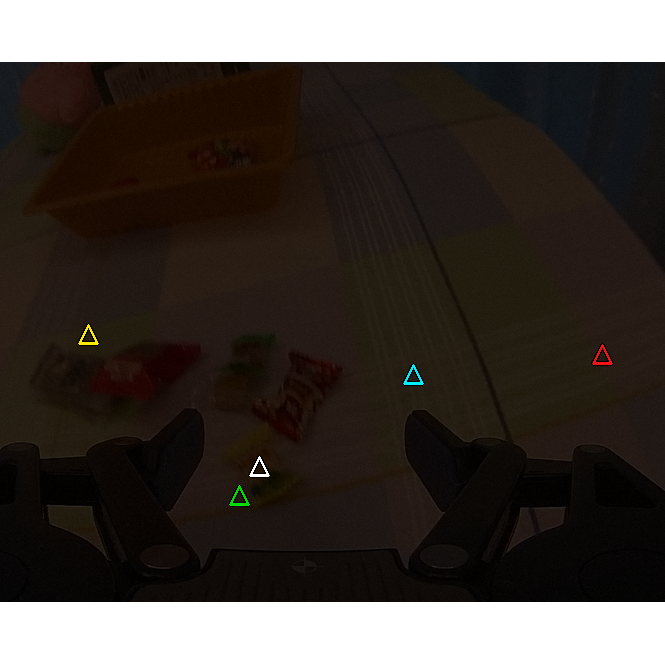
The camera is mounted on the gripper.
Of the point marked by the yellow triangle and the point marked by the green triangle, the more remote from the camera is the point marked by the yellow triangle.
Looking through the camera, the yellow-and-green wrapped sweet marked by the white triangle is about 25.5 centimeters away.
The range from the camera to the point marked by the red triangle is 27.0 centimeters.
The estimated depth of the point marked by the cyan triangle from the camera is 28.8 centimeters.
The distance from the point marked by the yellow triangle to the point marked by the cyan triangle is 25.6 centimeters.
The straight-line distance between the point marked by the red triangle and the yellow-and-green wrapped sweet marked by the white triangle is 22.0 centimeters.
